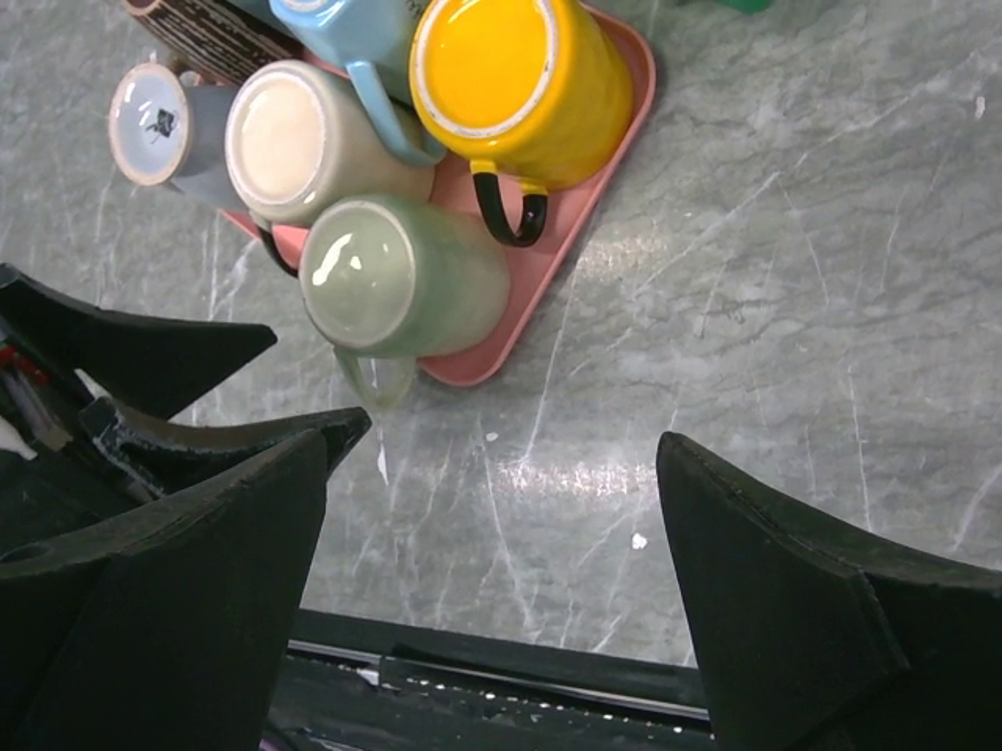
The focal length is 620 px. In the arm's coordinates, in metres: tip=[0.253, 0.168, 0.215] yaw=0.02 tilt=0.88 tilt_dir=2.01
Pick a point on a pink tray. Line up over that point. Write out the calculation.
Pink tray: at (534, 265)
Going straight down, the gripper lands at: (674, 373)
Offset right in the picture ≈ -0.080 m
Offset up in the picture ≈ 0.060 m
Picture right, in the arm's axes = (cos(yaw), sin(yaw)) = (cos(0.02), sin(0.02)) = (1.000, 0.020)
Picture up, in the arm's axes = (-sin(yaw), cos(yaw)) = (-0.020, 1.000)
Move = offset right × picture right + offset up × picture up = -0.080 × (1.000, 0.020) + 0.060 × (-0.020, 1.000) = (-0.081, 0.058) m
New position = tip + move = (0.253, 0.168) + (-0.081, 0.058) = (0.172, 0.226) m
Length of the move = √((-0.081)² + 0.058²) = 0.100 m
Lined up before the move (within 0.02 m)? 0.100 ≥ 0.02, so no
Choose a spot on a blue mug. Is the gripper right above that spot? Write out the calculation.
Blue mug: at (364, 38)
Going straight down, the gripper lands at: (674, 373)
Offset right in the picture ≈ -0.123 m
Offset up in the picture ≈ 0.159 m
Picture right, in the arm's axes = (cos(yaw), sin(yaw)) = (cos(0.02), sin(0.02)) = (1.000, 0.020)
Picture up, in the arm's axes = (-sin(yaw), cos(yaw)) = (-0.020, 1.000)
Move = offset right × picture right + offset up × picture up = -0.123 × (1.000, 0.020) + 0.159 × (-0.020, 1.000) = (-0.126, 0.157) m
New position = tip + move = (0.253, 0.168) + (-0.126, 0.157) = (0.127, 0.325) m
Length of the move = √((-0.126)² + 0.157²) = 0.201 m
Lined up (within 0.02 m)? 0.201 ≥ 0.02, so no
